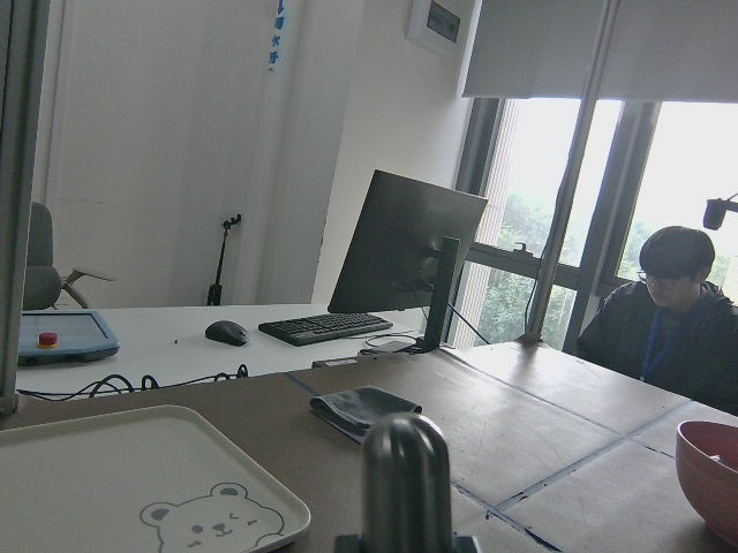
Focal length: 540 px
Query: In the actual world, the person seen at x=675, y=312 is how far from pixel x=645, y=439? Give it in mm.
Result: 1122
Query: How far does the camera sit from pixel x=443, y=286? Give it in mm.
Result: 1303
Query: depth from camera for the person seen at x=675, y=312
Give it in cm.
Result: 181.1
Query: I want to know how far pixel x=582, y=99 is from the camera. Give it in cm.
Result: 132.9
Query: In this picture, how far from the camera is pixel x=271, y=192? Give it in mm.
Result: 2753
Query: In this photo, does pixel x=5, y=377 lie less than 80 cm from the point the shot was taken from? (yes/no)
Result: yes
